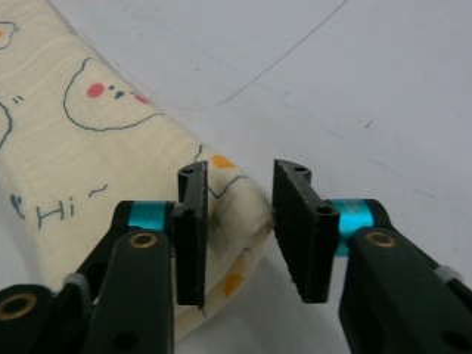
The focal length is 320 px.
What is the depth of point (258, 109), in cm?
14.7
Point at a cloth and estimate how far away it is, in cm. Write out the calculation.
Position in the image: (84, 151)
Edge pixels: (15, 212), (126, 83)
Span in the image = √((126 - 15)² + (212 - 83)²) = 170 px
Actual span ≈ 7.0 cm
Distance = focal length · actual span / span in the image = 320 · 7.0 / 170 = 13.2 cm
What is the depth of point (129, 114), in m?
0.131
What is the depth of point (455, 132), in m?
0.123
